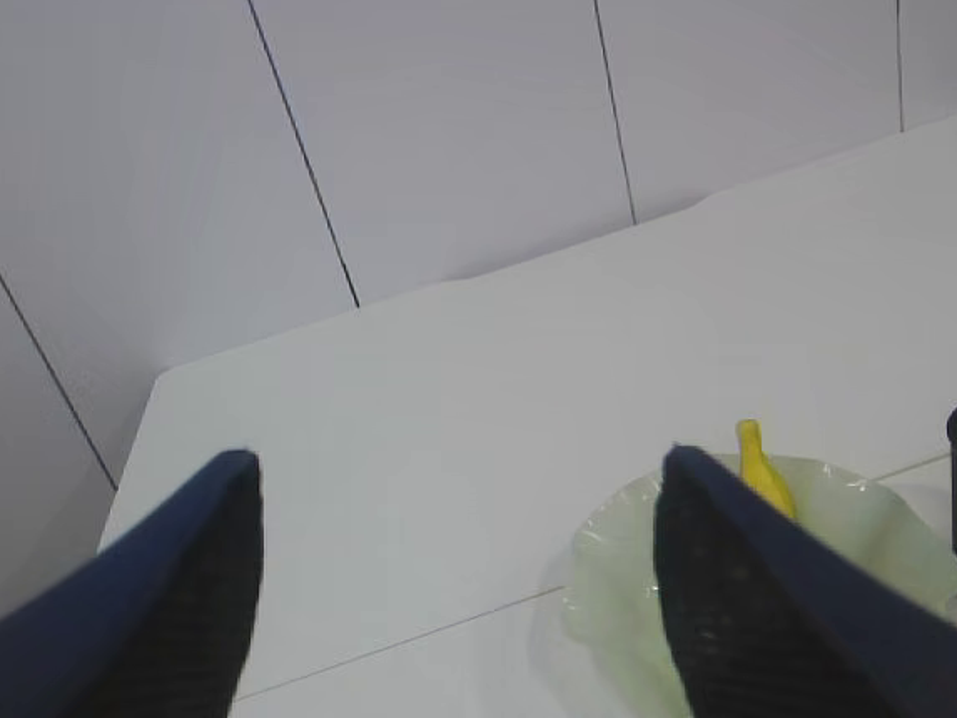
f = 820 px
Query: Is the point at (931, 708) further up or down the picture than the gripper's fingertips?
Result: down
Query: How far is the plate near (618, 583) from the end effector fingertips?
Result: 17.3 inches
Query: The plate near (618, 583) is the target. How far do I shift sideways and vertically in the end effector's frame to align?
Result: 4.2 inches to the right; 11.2 inches down
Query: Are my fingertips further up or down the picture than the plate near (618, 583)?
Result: up
